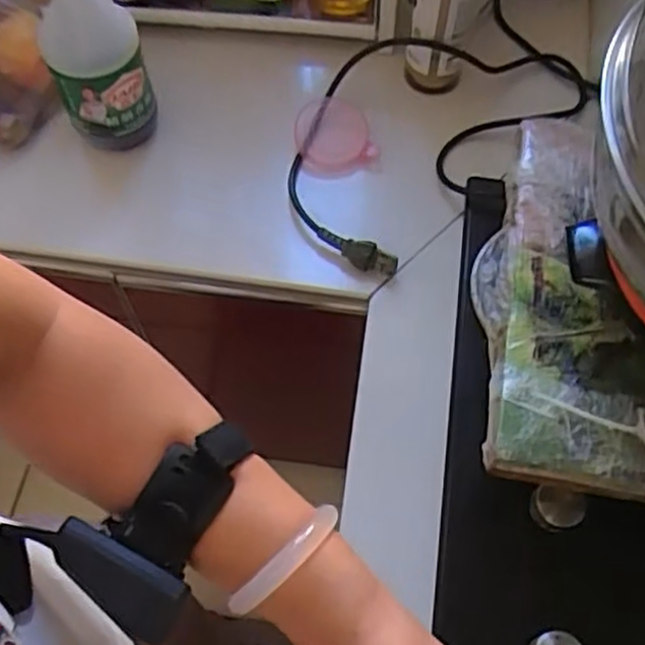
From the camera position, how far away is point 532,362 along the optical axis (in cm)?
54.5

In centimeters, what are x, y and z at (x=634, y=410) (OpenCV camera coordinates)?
(22.6, 6.4, 52.6)

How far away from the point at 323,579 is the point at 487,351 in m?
0.276

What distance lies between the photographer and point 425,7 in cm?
71.2

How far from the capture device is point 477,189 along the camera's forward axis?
2.396 ft

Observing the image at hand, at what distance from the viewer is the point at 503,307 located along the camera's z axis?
569 millimetres

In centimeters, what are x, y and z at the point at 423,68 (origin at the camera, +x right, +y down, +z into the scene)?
(10.8, -27.0, 77.5)

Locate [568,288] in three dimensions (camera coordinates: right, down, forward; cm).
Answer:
(19.1, -2.6, 56.6)

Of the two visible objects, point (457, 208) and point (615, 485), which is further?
point (457, 208)

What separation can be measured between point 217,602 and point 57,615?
85.9cm

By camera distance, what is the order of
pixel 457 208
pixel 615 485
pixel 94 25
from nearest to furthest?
pixel 615 485, pixel 94 25, pixel 457 208

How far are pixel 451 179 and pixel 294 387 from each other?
0.681m

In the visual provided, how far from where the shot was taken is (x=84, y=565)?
14.15 inches

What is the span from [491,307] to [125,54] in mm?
405

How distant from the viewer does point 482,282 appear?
1.946 ft

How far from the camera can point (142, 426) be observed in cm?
35.5

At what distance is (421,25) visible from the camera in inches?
28.90

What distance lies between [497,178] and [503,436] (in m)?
0.313

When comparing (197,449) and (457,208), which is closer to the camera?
(197,449)

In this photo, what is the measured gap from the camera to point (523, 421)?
522mm

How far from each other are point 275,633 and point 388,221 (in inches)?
29.96

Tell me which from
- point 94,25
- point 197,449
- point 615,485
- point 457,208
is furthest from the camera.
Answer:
point 457,208
